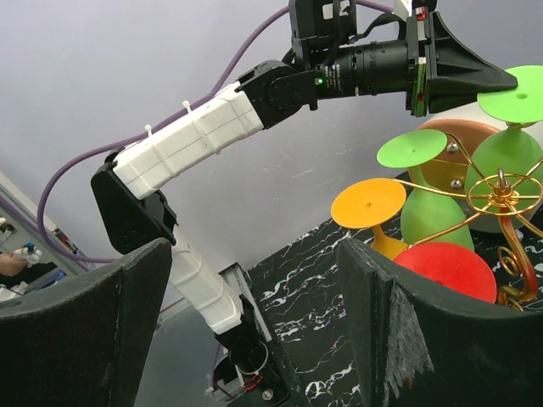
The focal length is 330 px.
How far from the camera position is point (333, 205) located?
34.9cm

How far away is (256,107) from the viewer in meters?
0.377

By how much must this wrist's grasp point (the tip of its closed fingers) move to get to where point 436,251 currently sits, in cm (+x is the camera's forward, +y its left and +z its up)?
(10.5, -13.4, -1.8)

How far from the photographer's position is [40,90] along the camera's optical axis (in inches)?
24.31

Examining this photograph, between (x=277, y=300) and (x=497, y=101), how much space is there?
1.866ft

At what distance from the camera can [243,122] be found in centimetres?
38.4

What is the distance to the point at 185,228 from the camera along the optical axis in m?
0.820

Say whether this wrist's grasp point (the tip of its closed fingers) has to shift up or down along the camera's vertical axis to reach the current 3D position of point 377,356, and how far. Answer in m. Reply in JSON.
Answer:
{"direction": "down", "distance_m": 0.028}

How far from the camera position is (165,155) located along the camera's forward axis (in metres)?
0.387

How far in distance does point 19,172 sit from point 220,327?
0.514 metres

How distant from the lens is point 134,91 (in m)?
0.665

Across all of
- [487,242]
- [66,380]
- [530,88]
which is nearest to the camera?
[66,380]

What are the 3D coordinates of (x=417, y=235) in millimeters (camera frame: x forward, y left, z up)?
(404, -177, -35)

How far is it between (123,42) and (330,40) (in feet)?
1.493

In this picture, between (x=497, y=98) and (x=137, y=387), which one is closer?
(x=137, y=387)

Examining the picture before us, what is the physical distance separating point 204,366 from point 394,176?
686 millimetres

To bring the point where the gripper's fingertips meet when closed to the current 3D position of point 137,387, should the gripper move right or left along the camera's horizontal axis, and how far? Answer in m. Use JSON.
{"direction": "left", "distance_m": 0.037}

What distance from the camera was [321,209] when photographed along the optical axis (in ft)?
3.018

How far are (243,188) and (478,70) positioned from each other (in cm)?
57.0

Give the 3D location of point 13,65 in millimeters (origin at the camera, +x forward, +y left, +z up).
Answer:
(591, 462, 252)

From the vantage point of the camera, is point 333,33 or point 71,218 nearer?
point 333,33

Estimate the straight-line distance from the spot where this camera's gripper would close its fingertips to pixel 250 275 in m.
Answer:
0.725

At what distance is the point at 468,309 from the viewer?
0.065 meters

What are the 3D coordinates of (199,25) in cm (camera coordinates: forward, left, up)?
(65.2, 14.2, 35.8)

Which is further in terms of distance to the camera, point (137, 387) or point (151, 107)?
point (151, 107)

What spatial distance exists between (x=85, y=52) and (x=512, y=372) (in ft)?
2.460

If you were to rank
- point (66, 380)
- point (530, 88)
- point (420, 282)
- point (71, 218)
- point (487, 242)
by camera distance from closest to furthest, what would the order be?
point (66, 380) → point (420, 282) → point (530, 88) → point (487, 242) → point (71, 218)
